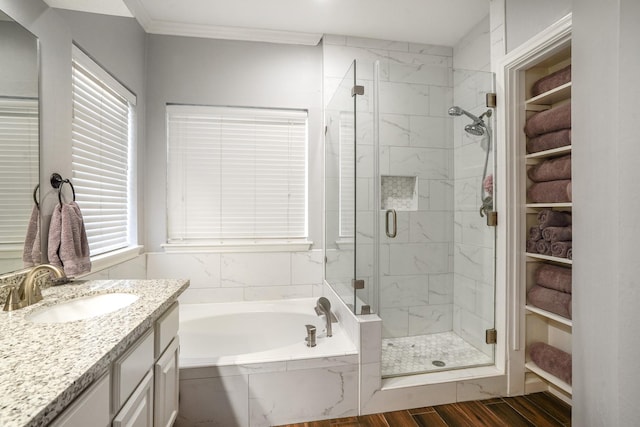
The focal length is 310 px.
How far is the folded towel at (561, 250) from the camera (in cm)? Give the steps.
Edges: (550, 249), (571, 249)
Physical size ≈ 11.4 cm
Size in pixels = 571 - 550 = 21 px
Distance = focal length × physical size / size in pixels = 310 × 11.4 / 21 = 168.3 cm
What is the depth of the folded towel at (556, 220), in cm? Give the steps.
Edges: (537, 219), (571, 216)
Physical size ≈ 19.7 cm
Size in pixels = √((571 - 537)² + (219 - 216)²) = 34 px
Distance = focal length × physical size / size in pixels = 310 × 19.7 / 34 = 179.6 cm
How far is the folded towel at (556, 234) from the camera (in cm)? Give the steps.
Edges: (542, 234), (572, 233)
Physical size ≈ 16.6 cm
Size in pixels = √((572 - 542)² + (234 - 233)²) = 30 px
Distance = focal length × physical size / size in pixels = 310 × 16.6 / 30 = 171.5 cm
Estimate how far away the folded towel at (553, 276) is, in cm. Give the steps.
Edges: (534, 273), (571, 282)
Physical size ≈ 22.0 cm
Size in pixels = √((571 - 534)² + (282 - 273)²) = 38 px
Distance = focal length × physical size / size in pixels = 310 × 22.0 / 38 = 179.5 cm
